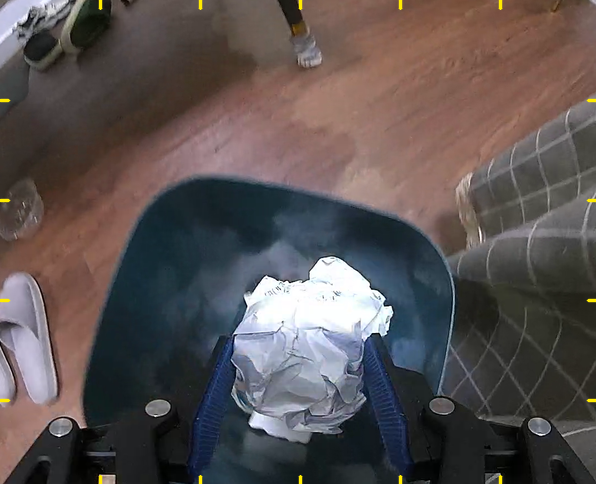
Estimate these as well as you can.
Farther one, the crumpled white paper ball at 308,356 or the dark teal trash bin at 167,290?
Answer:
The dark teal trash bin is the more distant one.
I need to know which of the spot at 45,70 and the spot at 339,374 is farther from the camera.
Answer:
The spot at 45,70 is deeper.
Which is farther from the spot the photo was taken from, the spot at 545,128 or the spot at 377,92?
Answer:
The spot at 377,92 lies farther out.
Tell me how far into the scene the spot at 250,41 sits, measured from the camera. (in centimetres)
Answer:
The spot at 250,41 sits about 67.3 centimetres away.
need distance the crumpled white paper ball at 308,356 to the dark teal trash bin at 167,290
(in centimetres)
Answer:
~20.5 centimetres
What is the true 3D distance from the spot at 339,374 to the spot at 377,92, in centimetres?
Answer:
Just about 59.7 centimetres.
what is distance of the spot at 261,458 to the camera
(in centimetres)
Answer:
34.4 centimetres.
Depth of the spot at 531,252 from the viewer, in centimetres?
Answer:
I'd estimate 14.8 centimetres.
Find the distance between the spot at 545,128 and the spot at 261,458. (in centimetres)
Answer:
Roughly 44.9 centimetres.
